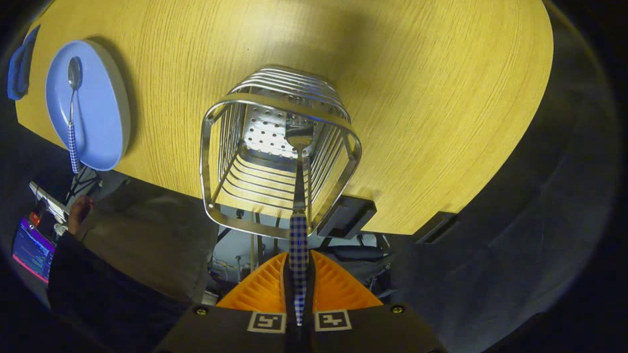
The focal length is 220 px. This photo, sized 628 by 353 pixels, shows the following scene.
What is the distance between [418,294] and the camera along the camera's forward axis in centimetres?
60.3

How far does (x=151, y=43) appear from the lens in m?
0.126

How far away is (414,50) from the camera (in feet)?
0.469

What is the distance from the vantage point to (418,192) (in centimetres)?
25.9

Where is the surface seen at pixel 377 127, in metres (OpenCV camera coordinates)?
(0.061, -0.053, 0.197)

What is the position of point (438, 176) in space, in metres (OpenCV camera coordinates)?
(0.154, 0.002, 0.241)

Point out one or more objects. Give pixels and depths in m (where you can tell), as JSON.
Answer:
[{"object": "wire holder", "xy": [279, 149]}, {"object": "wide wooden table", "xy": [402, 85], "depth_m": 0.167}, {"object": "blue plate", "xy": [102, 112]}, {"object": "fork", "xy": [300, 212]}, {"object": "spoon", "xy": [75, 73]}]

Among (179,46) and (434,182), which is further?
(434,182)

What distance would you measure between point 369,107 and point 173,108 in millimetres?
193

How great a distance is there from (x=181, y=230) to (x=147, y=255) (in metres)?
0.117

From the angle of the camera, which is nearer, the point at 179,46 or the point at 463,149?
the point at 179,46

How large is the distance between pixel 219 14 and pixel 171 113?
0.125 m

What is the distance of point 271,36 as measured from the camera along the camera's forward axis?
139mm

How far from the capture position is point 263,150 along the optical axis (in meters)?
0.204

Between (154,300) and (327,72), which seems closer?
(327,72)

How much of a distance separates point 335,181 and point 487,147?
202mm

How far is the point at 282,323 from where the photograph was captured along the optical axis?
62 mm

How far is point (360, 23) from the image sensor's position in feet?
0.428
